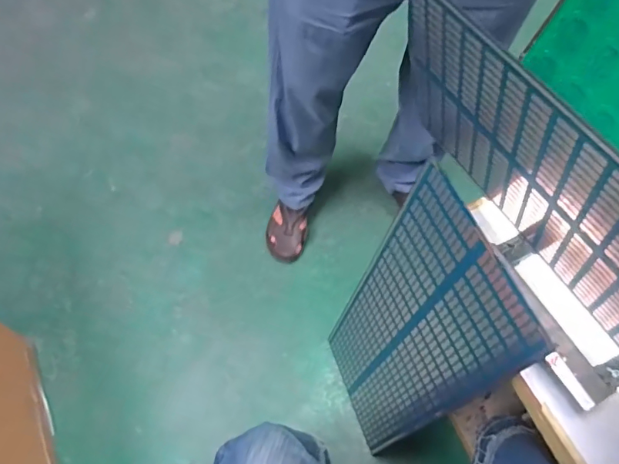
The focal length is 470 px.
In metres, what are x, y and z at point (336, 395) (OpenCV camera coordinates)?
(0.056, 0.343, 0.991)

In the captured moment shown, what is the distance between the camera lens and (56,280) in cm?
110.8

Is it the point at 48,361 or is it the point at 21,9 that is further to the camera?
the point at 21,9

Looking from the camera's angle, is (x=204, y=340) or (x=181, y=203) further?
(x=181, y=203)

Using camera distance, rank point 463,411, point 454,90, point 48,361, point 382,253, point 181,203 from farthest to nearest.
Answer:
1. point 181,203
2. point 48,361
3. point 463,411
4. point 382,253
5. point 454,90

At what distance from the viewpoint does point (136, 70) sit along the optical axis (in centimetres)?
143.8

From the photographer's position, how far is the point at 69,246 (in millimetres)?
1148

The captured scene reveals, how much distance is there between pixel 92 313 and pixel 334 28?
0.83 m

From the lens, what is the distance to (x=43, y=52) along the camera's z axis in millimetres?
1470

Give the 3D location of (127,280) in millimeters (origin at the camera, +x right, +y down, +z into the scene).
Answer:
(-432, 114, 1124)

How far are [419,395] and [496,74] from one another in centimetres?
48.2

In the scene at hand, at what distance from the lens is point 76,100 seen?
137.9 cm

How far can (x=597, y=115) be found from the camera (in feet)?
1.74

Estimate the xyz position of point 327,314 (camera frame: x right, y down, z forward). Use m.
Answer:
(0.041, 0.188, 1.076)

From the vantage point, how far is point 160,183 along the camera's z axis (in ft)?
4.20

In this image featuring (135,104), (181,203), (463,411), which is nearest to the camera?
(463,411)

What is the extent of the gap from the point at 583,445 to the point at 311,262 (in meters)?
0.71

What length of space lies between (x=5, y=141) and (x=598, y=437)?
1.51 m

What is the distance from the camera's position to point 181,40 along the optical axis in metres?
1.49

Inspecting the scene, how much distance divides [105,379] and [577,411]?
0.92 meters

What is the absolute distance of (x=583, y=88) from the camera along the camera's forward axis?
0.53m

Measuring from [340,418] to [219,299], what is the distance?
0.38 m

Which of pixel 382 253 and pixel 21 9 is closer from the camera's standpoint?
pixel 382 253
